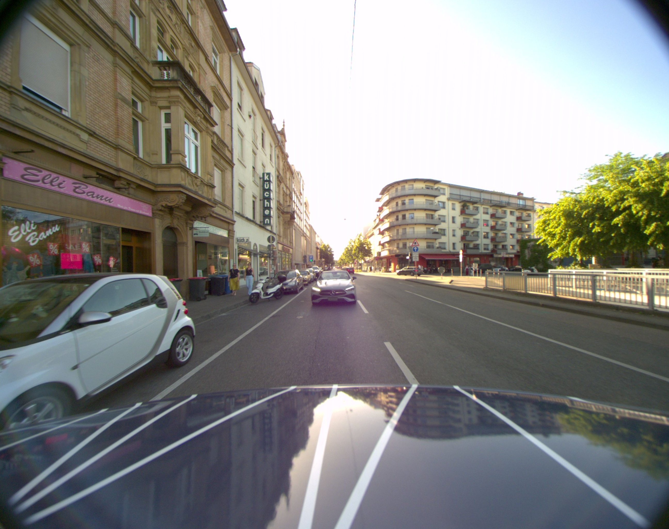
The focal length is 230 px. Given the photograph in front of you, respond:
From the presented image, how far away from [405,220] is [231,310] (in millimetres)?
41118

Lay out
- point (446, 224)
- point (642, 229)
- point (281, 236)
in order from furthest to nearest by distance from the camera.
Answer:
point (446, 224), point (281, 236), point (642, 229)

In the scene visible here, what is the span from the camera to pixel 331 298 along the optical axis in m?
9.56

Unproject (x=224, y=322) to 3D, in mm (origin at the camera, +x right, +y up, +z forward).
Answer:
(-3613, -1803, 7634)

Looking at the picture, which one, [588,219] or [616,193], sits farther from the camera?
[588,219]

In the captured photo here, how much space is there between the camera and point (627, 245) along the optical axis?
14.8 metres

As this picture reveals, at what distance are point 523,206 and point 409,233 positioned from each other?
33.7 meters

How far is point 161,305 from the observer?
3632 mm

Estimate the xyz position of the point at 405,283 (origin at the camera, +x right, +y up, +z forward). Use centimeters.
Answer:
(632, -150, 2129)

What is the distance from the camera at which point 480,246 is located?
2094 inches

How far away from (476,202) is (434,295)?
4824 centimetres

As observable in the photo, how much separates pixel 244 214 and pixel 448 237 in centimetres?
4344

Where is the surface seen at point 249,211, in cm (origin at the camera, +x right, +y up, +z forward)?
(-682, 435, 1854)

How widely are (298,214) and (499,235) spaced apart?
45.5 m

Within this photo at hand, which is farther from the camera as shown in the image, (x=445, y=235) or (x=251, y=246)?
(x=445, y=235)

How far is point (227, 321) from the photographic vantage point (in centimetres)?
782

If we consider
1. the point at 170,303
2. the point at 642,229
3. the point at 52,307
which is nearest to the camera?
the point at 52,307

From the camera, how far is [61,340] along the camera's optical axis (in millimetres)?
2341

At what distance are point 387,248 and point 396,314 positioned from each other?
157 ft

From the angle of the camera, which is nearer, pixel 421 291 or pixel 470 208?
pixel 421 291

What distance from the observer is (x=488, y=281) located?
13.0 meters

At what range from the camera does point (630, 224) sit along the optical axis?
14418 mm

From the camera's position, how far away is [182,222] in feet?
34.1
